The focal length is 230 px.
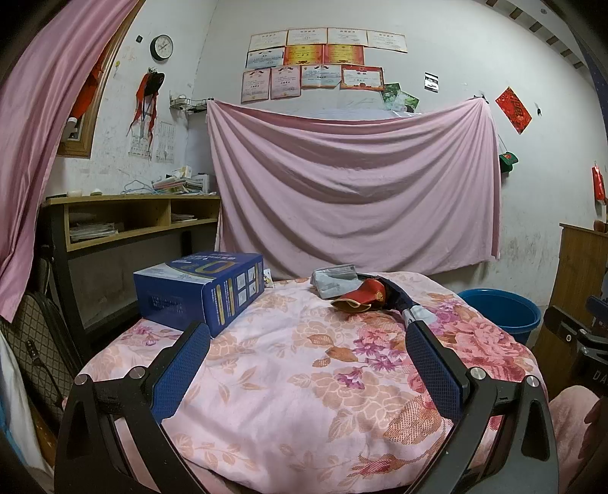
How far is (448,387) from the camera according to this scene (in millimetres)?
61

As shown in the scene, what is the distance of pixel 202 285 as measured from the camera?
0.244m

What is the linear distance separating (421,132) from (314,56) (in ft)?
2.794

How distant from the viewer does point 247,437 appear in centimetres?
13.2

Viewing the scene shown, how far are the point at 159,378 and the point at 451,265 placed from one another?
1.469 metres

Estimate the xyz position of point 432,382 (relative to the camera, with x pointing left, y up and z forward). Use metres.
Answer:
(-0.050, -0.050, 0.072)

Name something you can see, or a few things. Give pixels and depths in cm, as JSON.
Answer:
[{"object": "grey pouch", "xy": [334, 281], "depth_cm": 40.9}, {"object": "pink sheet", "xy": [353, 189], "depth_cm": 121.8}, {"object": "blue cardboard box", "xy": [201, 288], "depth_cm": 24.4}, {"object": "dark blue wrapper", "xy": [399, 300], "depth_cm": 30.3}, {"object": "floral quilt", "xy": [304, 380], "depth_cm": 19.2}]

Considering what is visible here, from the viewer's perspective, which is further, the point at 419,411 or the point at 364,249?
the point at 364,249

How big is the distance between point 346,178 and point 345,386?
118.5 cm

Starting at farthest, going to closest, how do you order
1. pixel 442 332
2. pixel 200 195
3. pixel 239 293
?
pixel 200 195, pixel 239 293, pixel 442 332

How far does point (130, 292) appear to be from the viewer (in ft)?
3.161

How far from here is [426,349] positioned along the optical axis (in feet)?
0.268

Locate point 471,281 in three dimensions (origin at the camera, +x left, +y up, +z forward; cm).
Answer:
(-111.3, -16.9, 127.3)

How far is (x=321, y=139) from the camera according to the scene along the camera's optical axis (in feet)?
3.853

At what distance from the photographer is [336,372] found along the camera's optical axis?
0.203 meters

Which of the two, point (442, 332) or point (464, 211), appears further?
point (464, 211)

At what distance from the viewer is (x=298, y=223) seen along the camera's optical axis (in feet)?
4.119

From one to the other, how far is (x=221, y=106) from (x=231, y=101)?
113mm
